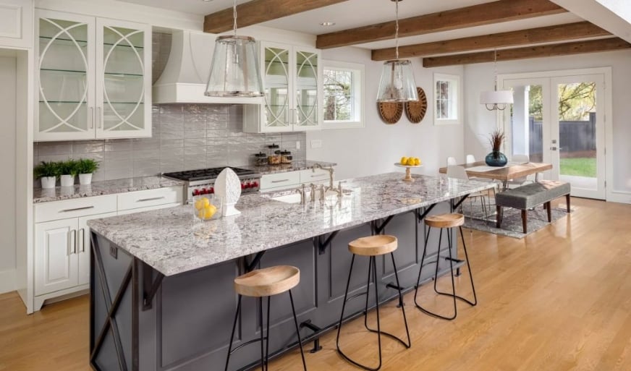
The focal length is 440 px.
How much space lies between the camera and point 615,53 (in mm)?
7152

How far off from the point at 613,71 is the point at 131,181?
24.8 ft

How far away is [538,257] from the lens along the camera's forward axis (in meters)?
4.57

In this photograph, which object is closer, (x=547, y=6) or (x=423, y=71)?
(x=547, y=6)

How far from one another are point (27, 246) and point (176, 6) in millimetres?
2429

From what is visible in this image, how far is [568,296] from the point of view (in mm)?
3592

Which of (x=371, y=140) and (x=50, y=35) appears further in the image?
(x=371, y=140)

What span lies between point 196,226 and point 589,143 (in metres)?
7.58

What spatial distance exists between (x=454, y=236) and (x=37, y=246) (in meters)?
3.49

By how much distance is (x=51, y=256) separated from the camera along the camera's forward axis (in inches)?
134

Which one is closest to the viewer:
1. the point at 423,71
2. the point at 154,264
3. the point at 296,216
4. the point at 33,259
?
the point at 154,264

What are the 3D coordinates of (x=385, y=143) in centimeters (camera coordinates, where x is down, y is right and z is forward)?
(-69, 115, 721)

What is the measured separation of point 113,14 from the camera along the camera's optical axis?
12.7 ft

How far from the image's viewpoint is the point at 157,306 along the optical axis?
84.4 inches

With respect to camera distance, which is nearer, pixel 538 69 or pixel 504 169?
pixel 504 169

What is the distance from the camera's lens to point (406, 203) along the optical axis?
9.88ft

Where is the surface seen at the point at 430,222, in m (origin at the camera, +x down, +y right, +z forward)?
(0.27, 0.85, 3.26)

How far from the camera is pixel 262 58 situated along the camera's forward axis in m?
4.88

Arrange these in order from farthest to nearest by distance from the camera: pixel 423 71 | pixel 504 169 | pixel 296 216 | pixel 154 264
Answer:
pixel 423 71
pixel 504 169
pixel 296 216
pixel 154 264

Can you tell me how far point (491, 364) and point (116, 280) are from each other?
2.20 m

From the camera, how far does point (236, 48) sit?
2.35m

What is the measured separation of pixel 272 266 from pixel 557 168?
7.17 metres

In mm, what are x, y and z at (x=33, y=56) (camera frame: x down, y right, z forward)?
(-960, -2100, 3277)
